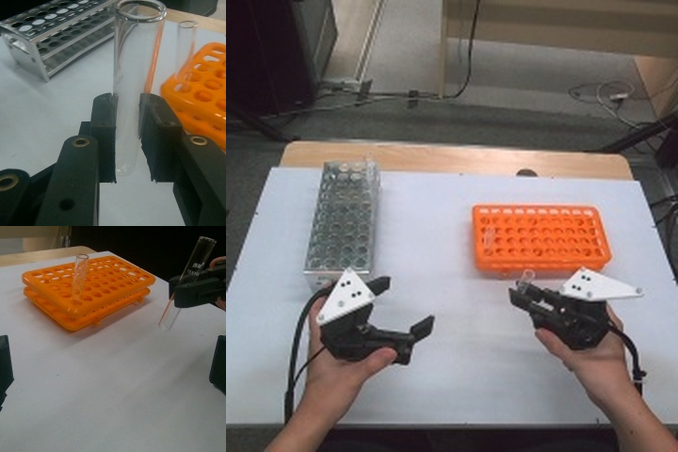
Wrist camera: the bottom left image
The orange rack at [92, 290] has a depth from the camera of 32.0 cm.
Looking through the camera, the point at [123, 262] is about 45.7 cm away.
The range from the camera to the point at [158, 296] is 48.4 cm.
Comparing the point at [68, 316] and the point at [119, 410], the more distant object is the point at [68, 316].
